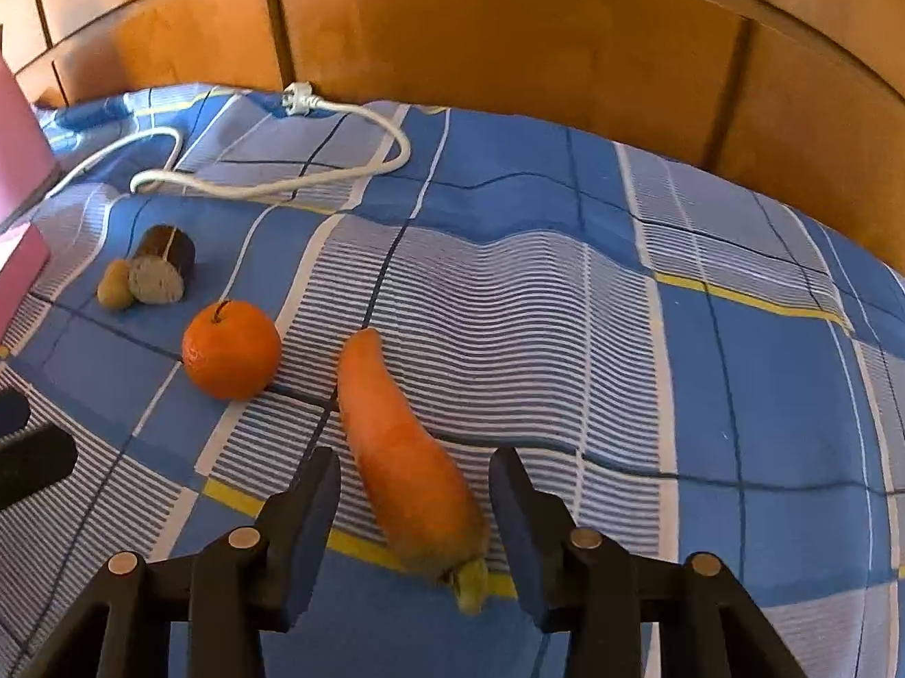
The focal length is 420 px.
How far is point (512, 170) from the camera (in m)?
0.236
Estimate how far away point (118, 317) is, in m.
0.186
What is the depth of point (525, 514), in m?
0.085
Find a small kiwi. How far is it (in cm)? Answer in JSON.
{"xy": [112, 291], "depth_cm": 17.9}
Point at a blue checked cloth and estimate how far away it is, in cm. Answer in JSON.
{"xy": [690, 362], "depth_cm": 15.7}
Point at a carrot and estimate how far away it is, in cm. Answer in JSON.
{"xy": [428, 513], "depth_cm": 10.5}
